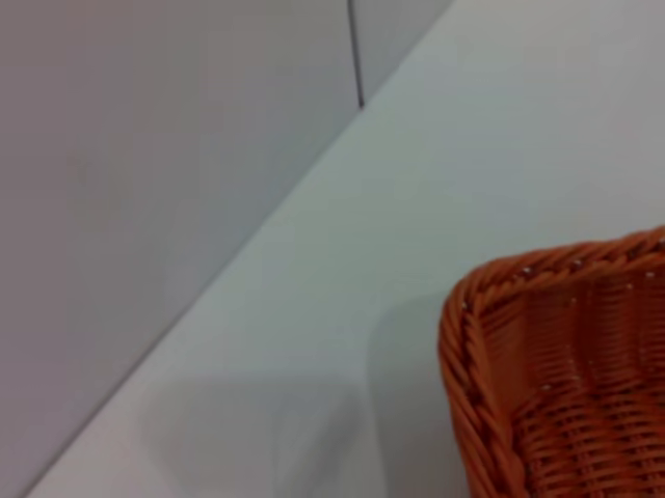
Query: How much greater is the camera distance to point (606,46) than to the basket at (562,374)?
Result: approximately 12.2 centimeters
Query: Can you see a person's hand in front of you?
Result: No, none in view
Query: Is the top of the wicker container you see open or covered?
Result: Open
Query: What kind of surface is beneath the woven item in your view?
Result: A plain, pale, smooth surface
